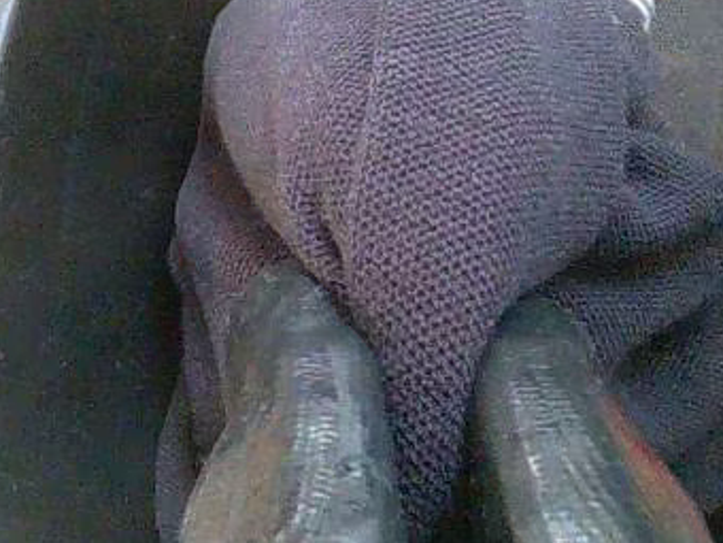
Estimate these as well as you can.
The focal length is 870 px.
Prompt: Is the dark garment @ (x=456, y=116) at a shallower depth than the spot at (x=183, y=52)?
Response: yes

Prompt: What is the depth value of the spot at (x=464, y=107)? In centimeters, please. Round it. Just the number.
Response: 8

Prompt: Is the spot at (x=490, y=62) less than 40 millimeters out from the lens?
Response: no

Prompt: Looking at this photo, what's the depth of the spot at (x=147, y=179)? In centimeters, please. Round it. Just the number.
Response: 15

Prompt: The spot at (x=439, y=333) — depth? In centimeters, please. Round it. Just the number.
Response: 7

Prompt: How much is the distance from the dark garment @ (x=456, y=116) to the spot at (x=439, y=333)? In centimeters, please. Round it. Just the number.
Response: 2

